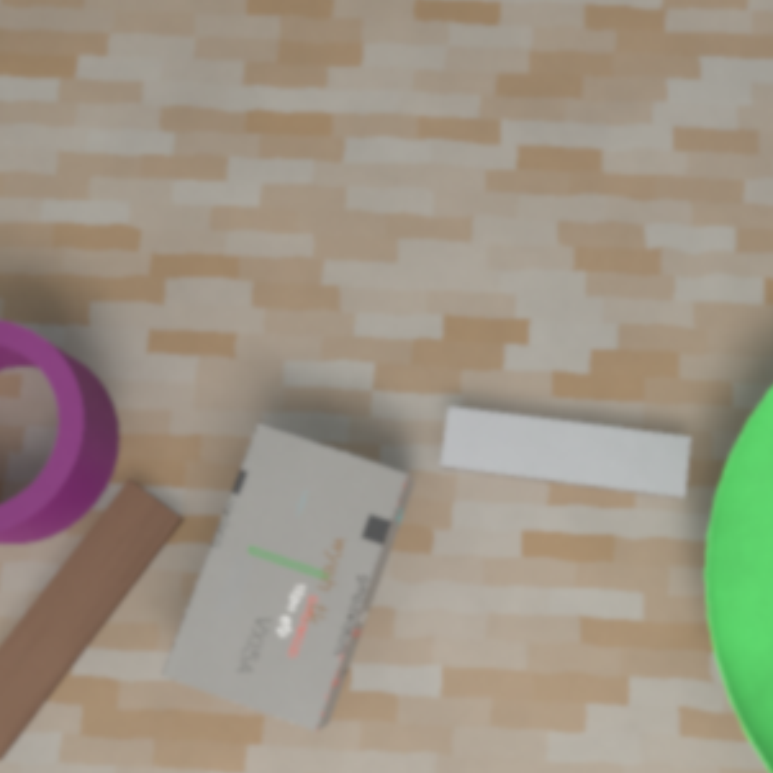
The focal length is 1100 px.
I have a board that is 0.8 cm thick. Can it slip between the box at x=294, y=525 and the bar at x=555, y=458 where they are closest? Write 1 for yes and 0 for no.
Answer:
1
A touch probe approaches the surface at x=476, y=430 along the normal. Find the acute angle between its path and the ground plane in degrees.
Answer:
about 90°
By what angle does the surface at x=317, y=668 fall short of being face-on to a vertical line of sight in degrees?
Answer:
about 0°
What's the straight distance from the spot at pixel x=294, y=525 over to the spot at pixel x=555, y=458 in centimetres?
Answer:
about 12.6 cm
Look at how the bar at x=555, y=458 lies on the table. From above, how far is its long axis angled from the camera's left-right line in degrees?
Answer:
about 8°
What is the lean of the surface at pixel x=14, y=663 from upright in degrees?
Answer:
about 90°
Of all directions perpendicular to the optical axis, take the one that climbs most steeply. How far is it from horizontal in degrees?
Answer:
about 13°
